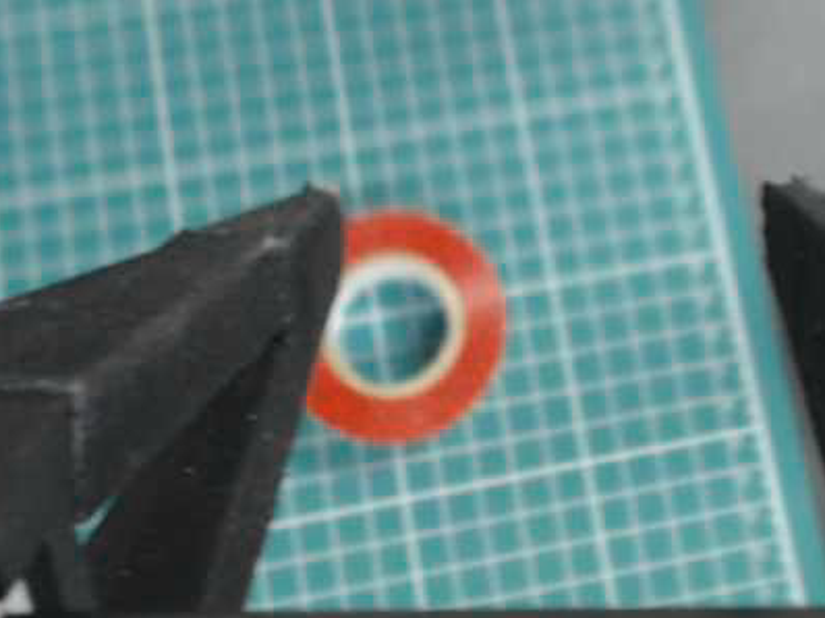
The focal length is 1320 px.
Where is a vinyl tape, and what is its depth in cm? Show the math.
Pixel: (481, 336)
Edges: (390, 445), (439, 220)
Span in pixels = sqrt((439 - 390)^2 + (445 - 220)^2) = 230 px
Real span: about 6.0 cm
Distance from the camera = focal length * real span / span in pixels = 1320 * 6.0 / 230 = 34.4 cm
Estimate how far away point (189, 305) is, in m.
0.114
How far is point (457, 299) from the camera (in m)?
0.349
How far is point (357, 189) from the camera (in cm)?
37.2
